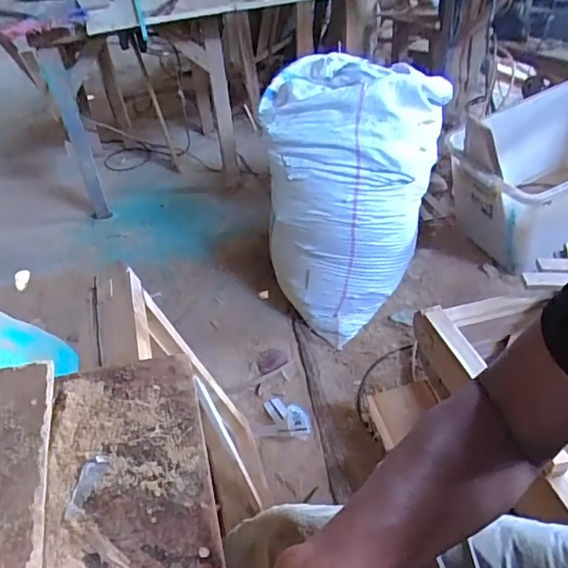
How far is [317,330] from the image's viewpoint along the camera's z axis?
1595 millimetres

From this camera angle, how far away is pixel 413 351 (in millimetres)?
1521

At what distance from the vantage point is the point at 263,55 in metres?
2.646

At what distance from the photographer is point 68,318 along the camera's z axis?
5.484ft

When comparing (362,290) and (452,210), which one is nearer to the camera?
(362,290)

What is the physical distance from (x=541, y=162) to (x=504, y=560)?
5.517 ft

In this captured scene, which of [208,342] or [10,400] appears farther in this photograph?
[208,342]

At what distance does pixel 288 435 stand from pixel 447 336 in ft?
1.492

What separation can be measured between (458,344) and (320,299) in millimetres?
438

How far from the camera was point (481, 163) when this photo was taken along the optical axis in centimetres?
151.9

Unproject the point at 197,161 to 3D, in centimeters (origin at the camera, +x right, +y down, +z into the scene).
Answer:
(-40.3, -57.1, 247.2)

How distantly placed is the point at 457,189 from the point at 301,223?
57.2 cm

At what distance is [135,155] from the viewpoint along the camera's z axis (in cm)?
247.3

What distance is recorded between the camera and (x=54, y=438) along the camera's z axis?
0.433 m

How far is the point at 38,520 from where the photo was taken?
0.371m

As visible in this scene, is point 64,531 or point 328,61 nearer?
point 64,531

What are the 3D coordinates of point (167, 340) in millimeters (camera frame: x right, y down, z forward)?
(-241, 117, 1080)

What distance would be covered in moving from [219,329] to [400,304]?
583mm

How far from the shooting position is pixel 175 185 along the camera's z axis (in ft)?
7.383

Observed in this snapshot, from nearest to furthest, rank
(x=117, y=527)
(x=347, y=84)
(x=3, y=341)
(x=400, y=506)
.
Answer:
(x=400, y=506), (x=117, y=527), (x=3, y=341), (x=347, y=84)

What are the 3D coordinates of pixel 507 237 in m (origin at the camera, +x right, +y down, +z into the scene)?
(0.676, -0.139, 1.620)

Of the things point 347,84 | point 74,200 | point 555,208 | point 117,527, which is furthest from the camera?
point 74,200

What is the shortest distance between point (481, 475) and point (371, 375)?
1.152m
